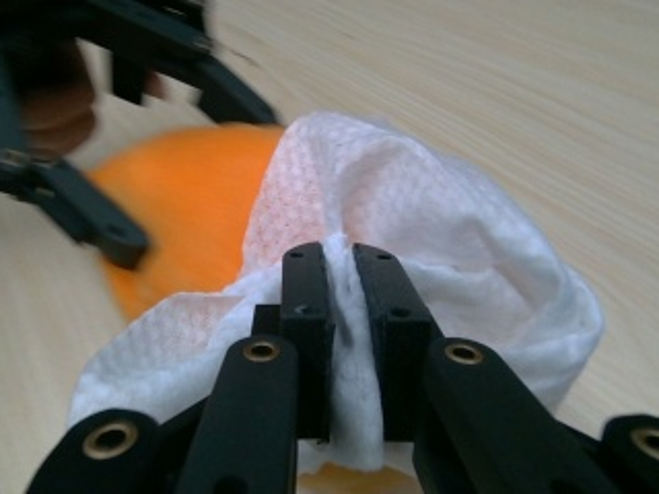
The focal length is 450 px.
Operator: Tell me the distance from the viewpoint to the white wipe at pixel 431,217.
[A] 19 cm
[B] 8 cm
[C] 13 cm
Robot: C
Operator: what depth is the spot at 439,287 at
[A] 12 cm
[B] 6 cm
[C] 50 cm
[D] 24 cm
Robot: A
Operator: Along the viewing direction, how far away is the spot at 431,404?
[A] 7 cm
[B] 3 cm
Robot: A
Operator: How far away from the viewer does the spot at 585,138 sit?
[A] 47 cm
[B] 28 cm
Robot: B
Operator: How far from the camera would you say the spot at 515,248 is?
[A] 6 cm
[B] 12 cm
[C] 3 cm
Robot: B
